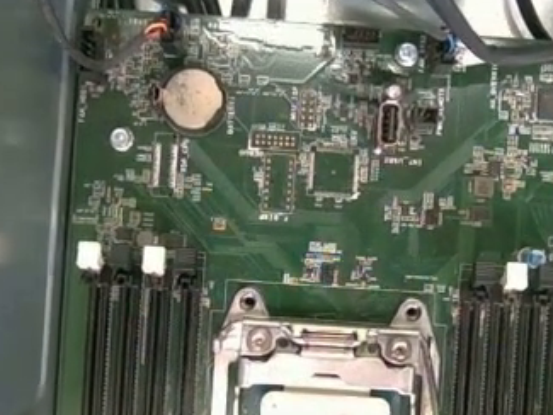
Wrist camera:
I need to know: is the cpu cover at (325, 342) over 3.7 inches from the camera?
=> Yep.
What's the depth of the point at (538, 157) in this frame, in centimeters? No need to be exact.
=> About 23 centimeters.
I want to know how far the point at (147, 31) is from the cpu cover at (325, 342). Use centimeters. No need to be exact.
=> About 11 centimeters.
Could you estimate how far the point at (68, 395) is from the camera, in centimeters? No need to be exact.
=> About 23 centimeters.
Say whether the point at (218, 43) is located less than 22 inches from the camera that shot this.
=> Yep.
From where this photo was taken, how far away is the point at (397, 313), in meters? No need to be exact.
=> About 0.22 meters.
